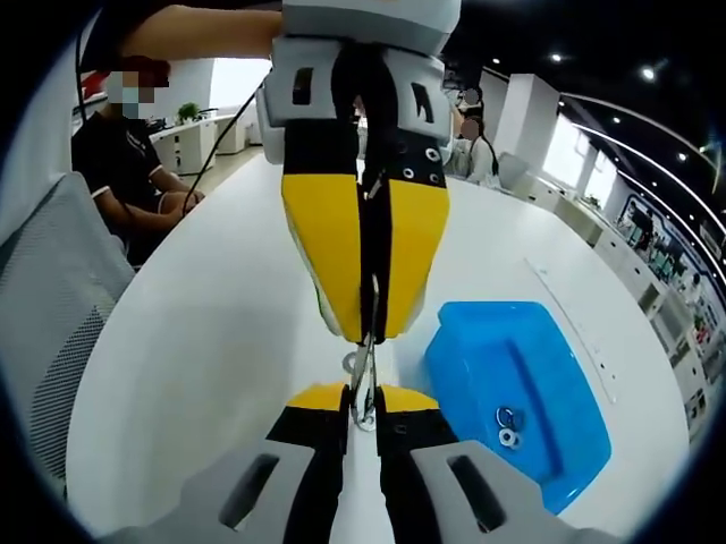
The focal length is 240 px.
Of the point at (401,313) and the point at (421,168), the point at (421,168) is higher.
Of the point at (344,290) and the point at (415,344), the point at (415,344) is lower.
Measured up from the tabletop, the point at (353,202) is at 13.3 cm.
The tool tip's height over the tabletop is 3.3 cm.
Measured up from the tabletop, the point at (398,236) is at 12.6 cm.
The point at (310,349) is 0.0 cm above the tabletop.
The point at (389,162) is 14.3 cm above the tabletop.
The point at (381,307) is 10.9 cm above the tabletop.
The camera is 15.9 cm above the tabletop.
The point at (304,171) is 13.9 cm above the tabletop.
